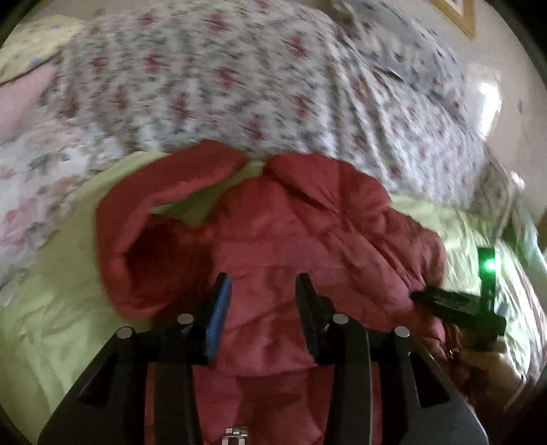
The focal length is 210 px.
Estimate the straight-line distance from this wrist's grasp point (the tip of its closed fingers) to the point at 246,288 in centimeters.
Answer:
7.4

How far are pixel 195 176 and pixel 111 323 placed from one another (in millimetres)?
206

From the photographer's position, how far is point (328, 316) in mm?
82

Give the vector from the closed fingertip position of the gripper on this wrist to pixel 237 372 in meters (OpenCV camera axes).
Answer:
(-0.022, 0.095, 0.020)

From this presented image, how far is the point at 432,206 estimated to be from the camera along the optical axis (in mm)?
484

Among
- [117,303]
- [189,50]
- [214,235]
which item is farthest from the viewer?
[189,50]

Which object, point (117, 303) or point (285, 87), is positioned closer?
point (117, 303)

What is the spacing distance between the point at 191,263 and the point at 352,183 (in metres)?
0.28

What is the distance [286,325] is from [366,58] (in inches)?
19.62

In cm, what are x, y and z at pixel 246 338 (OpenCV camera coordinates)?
(-1.6, 10.2, 17.0)

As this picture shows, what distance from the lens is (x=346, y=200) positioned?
31.7 centimetres

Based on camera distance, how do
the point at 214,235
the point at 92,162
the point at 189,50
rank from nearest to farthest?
the point at 214,235 < the point at 189,50 < the point at 92,162

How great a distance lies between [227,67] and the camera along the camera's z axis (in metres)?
0.29

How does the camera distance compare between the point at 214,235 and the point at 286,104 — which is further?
the point at 286,104

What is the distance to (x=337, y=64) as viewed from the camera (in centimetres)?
28.8

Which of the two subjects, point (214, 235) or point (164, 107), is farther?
point (164, 107)

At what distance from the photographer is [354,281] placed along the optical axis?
0.24 metres

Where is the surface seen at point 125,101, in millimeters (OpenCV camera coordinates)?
(-271, -240, 296)

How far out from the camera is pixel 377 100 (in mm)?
340

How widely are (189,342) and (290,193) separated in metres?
0.25

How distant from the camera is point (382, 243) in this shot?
0.28 m

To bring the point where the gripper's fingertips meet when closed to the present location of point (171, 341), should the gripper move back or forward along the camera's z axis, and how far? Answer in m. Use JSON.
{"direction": "back", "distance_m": 0.067}

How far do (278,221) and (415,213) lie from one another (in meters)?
0.42

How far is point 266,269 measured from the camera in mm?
214

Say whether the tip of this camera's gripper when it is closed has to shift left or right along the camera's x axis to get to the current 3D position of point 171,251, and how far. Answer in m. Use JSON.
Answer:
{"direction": "left", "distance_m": 0.095}

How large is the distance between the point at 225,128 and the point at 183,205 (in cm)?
18.1

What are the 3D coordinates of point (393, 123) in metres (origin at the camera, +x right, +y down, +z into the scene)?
(0.299, -0.231, 0.380)
